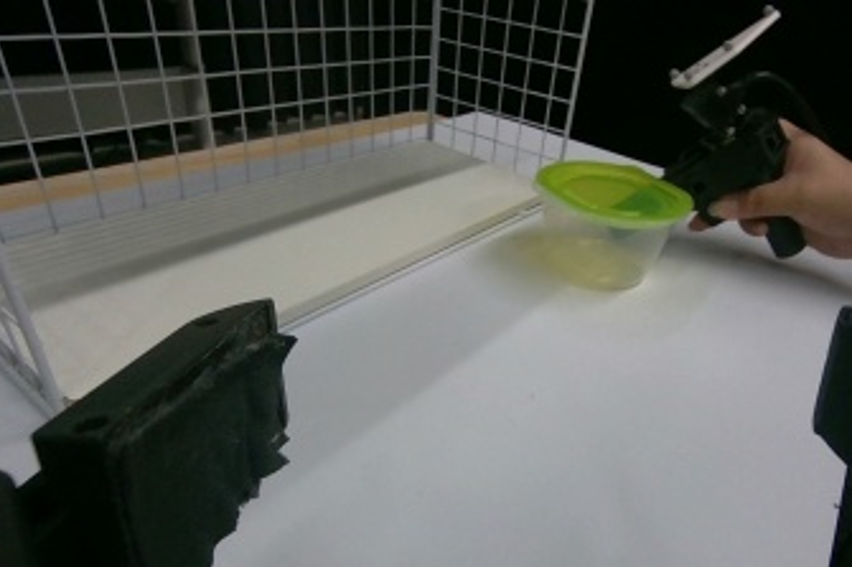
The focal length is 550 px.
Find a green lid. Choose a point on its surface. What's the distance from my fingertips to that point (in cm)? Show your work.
Where the fingertips would meet: at (545, 342), depth ≈ 11.4 cm
Green lid: at (616, 194), depth ≈ 42.5 cm
Forward = object depth − fingertip depth = 42.5 − 11.4 = 31.1 cm
Right of the fingertips ≈ 8.1 cm
Down from the fingertips ≈ -9.3 cm
Straight-line distance = √(forward² + right² + down²) = √(31.1² + 8.1² + (-9.3)²) = 33.5 cm
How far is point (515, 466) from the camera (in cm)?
24.2
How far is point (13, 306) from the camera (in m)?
0.192
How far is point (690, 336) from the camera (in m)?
0.348
